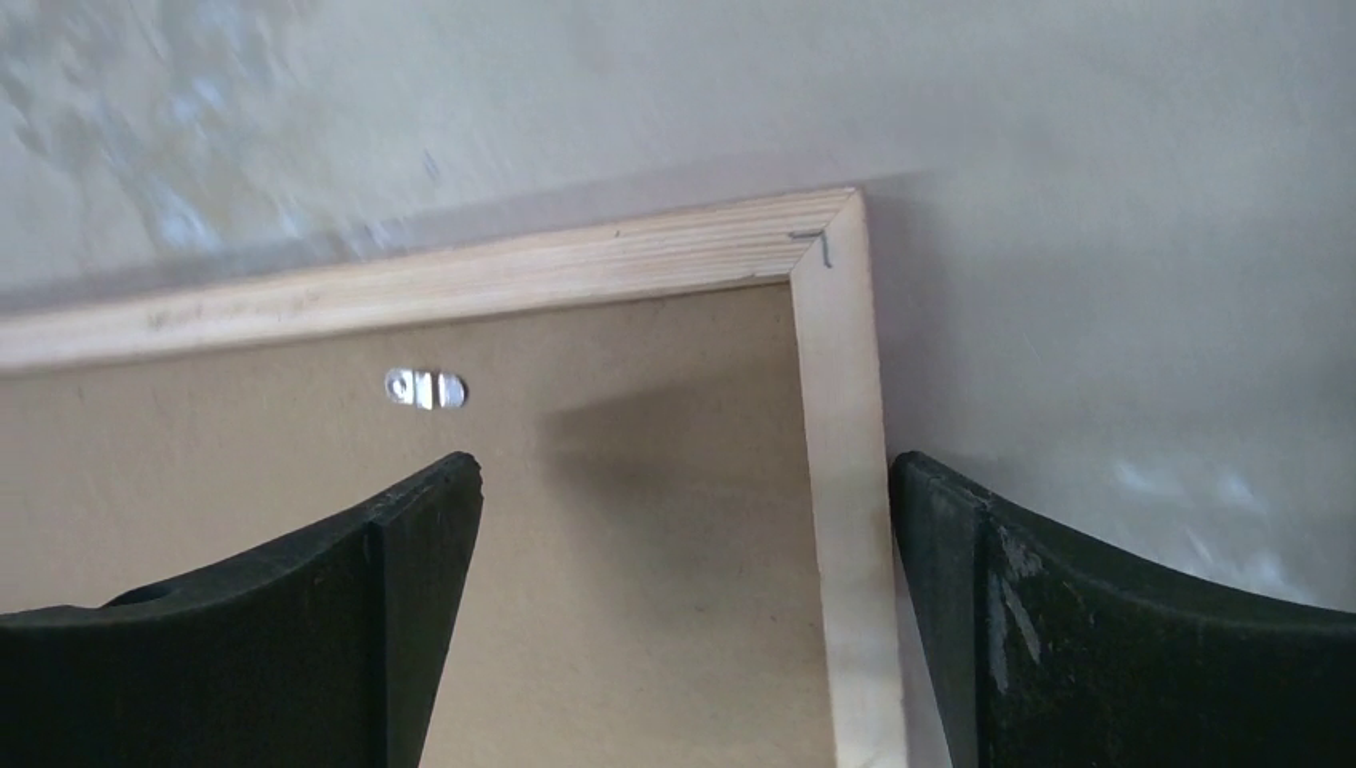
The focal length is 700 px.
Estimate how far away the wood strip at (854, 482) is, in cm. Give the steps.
Real size ≈ 1.5 cm
Endpoints: (812, 487), (886, 480)
Size in pixels = √((886 - 812)² + (487 - 480)²) = 74 px
Depth = focal length × real size / size in pixels = 700 × 1.5 / 74 = 14.2 cm
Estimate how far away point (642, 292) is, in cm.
15.4
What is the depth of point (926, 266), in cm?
14.3
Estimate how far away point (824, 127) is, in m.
0.14
